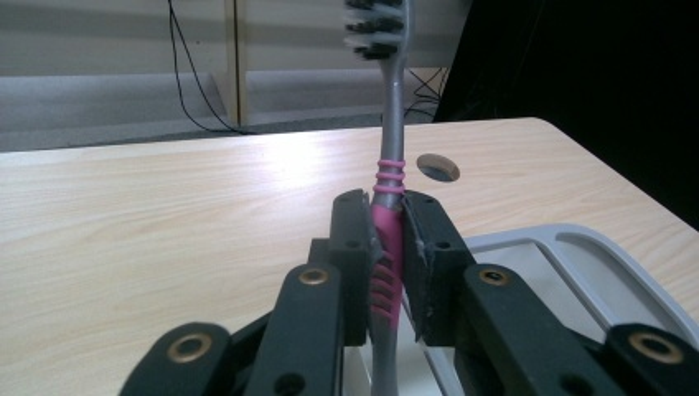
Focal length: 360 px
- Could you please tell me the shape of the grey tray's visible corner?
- The tray's visible corner is rounded.
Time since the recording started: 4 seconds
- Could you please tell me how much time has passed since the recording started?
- 4 seconds
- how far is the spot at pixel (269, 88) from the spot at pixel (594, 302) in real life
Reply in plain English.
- The real-world distance between the spot at pixel (594, 302) and the spot at pixel (269, 88) is approximately 172.2 centimeters.
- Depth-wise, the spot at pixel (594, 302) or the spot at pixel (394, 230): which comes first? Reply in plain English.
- In the comparison between the spot at pixel (594, 302) and the spot at pixel (394, 230), the closer to the camera is the spot at pixel (394, 230).
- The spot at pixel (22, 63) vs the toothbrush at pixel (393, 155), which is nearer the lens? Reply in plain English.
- Comparing the spot at pixel (22, 63) and the toothbrush at pixel (393, 155), the smaller distance from the camera belongs to the toothbrush at pixel (393, 155).
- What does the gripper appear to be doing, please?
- It appears to be holding a toothbrush upright above a tray on the table.
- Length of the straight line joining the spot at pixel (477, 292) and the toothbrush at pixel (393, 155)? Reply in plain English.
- The direct distance between the spot at pixel (477, 292) and the toothbrush at pixel (393, 155) works out to 4.9 centimeters.
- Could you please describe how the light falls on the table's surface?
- There is a bright, washed-out glare on the table towards the back.
